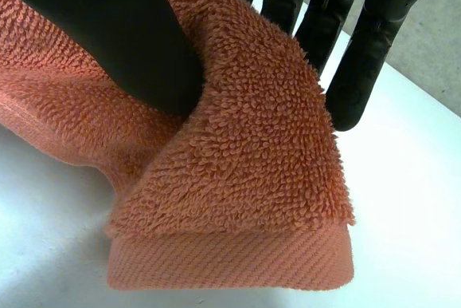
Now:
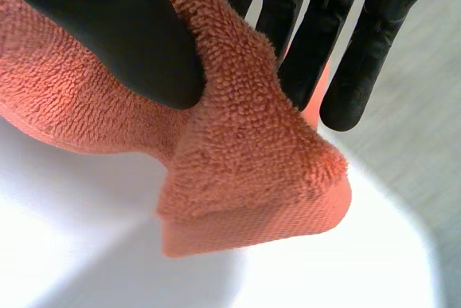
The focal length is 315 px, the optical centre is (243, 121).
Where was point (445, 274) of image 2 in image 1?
out of view
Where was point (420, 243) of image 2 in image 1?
out of view
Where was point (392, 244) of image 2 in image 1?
out of view
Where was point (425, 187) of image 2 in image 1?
out of view
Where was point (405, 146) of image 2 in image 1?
out of view
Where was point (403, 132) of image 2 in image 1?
out of view
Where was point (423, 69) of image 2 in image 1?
out of view
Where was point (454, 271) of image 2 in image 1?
out of view
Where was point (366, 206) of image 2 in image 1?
out of view
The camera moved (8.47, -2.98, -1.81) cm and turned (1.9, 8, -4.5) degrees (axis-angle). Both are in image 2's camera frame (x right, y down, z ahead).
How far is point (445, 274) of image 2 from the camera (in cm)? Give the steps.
Same point in image 1: out of view, so can't triangulate
Estimated depth ≈ 59.1 cm
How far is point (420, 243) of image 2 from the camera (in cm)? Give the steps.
Same point in image 1: out of view, so can't triangulate
Estimated depth ≈ 52.0 cm
